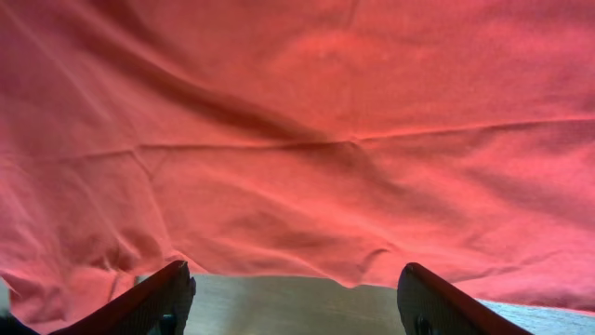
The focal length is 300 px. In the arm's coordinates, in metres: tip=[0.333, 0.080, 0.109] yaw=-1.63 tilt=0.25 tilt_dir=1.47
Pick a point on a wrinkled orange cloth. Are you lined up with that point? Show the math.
Wrinkled orange cloth: at (333, 139)
Where the gripper would land: (340, 150)
Offset right in the image ≈ -0.005 m
Offset up in the image ≈ 0.007 m
Image right, in the arm's axes = (cos(yaw), sin(yaw)) = (cos(-1.63), sin(-1.63)) = (-0.059, -0.998)
Image up, in the arm's axes = (-sin(yaw), cos(yaw)) = (0.998, -0.059)
Move = offset right × image right + offset up × image up = -0.005 × (-0.059, -0.998) + 0.007 × (0.998, -0.059) = (0.007, 0.005) m
Goal = tip + move = (0.333, 0.080) + (0.007, 0.005) = (0.340, 0.085) m
Length of the move = √(0.007² + 0.005²) = 0.009 m
Lined up (within 0.02 m)? 0.009 < 0.02, so yes
